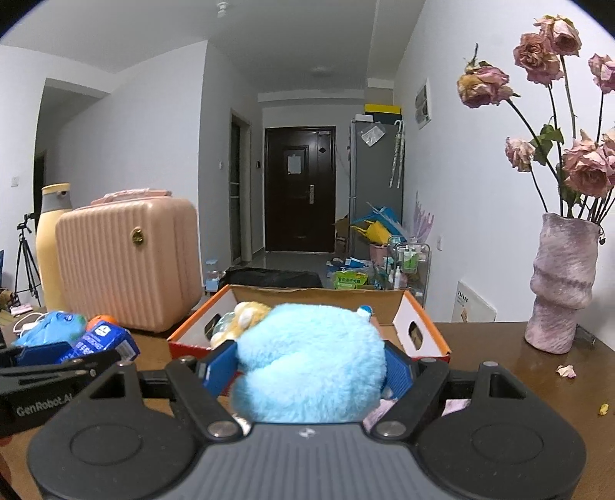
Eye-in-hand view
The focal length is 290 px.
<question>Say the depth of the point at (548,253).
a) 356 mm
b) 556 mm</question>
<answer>a</answer>
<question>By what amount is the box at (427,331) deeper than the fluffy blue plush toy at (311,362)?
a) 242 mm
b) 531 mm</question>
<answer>a</answer>
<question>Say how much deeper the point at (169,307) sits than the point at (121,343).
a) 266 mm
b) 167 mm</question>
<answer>a</answer>
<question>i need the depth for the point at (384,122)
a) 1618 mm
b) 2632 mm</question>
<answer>b</answer>
